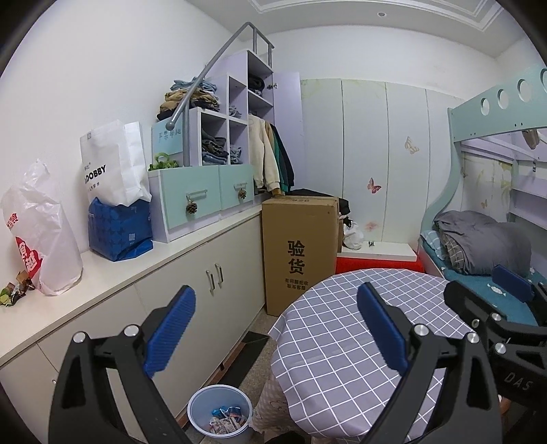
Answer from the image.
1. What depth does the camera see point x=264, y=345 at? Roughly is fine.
Approximately 118 centimeters
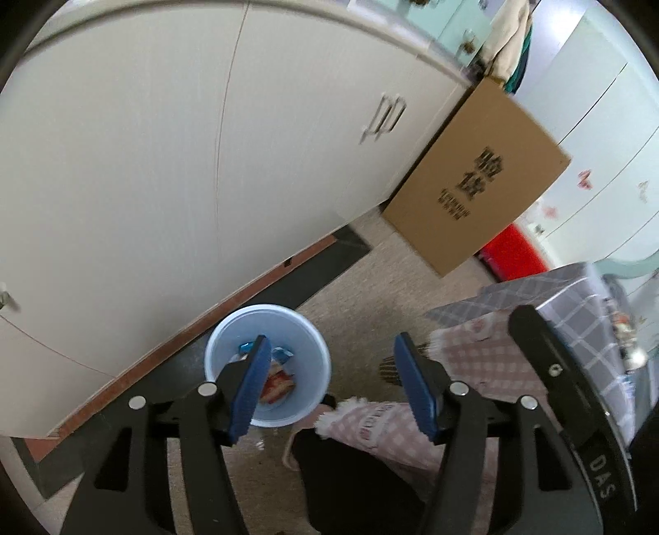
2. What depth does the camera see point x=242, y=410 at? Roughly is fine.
Approximately 7 centimeters
